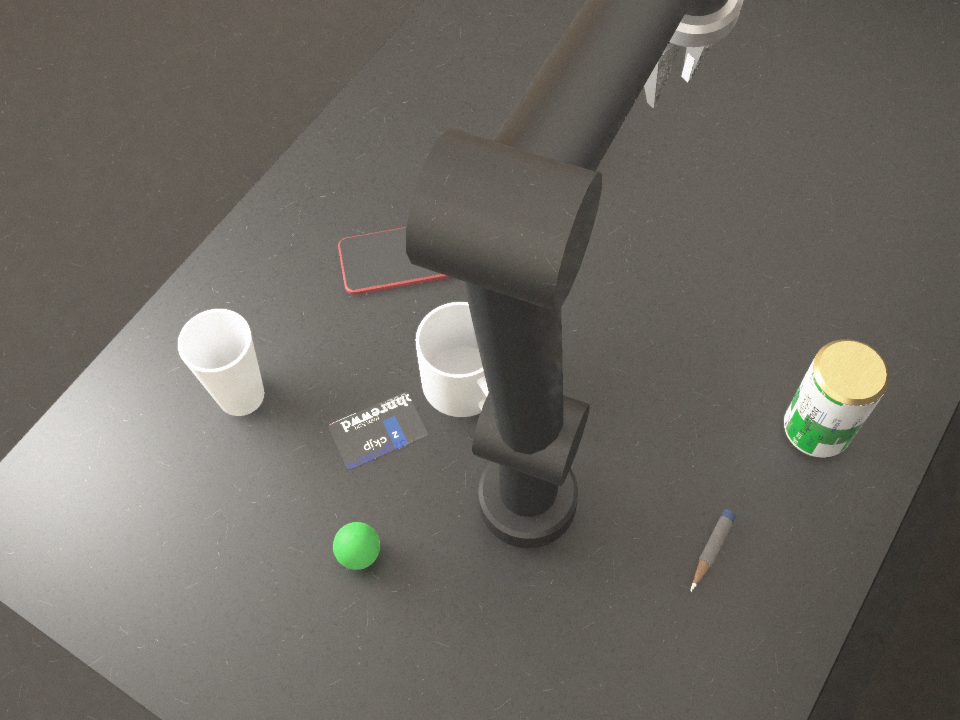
Please tell me the depth of the spot at column 37, row 271 as seen from the camera.
=> ~2.162 metres
In this picture, how far from the camera is the mug at column 451, row 355?
=> ~1.083 metres
What's the camera depth reading for the card at column 377, row 430?
=> ~1.048 metres
